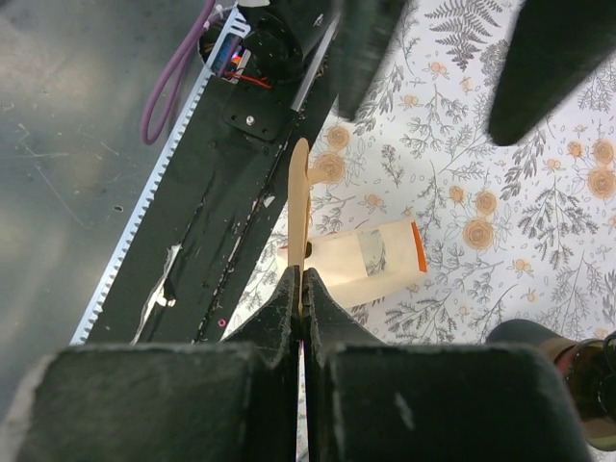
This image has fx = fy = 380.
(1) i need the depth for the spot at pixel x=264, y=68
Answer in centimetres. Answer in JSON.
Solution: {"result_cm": 42.5}
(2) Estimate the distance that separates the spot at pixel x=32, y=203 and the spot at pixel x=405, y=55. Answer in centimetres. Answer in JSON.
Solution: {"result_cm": 48.8}
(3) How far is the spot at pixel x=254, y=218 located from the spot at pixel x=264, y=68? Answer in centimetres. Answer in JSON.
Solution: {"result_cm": 17.1}
